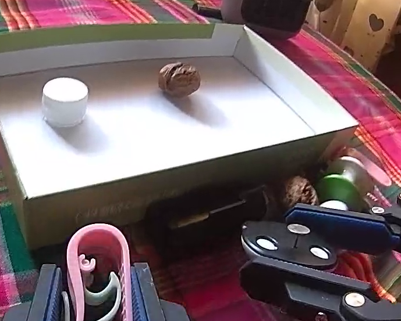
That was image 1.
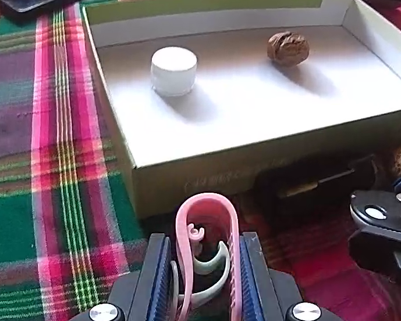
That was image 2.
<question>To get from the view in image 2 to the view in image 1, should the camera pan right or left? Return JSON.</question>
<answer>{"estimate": "right"}</answer>
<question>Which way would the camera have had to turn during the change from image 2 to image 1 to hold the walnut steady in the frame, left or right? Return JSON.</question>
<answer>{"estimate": "left"}</answer>
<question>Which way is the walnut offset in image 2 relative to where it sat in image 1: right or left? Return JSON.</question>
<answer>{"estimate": "right"}</answer>
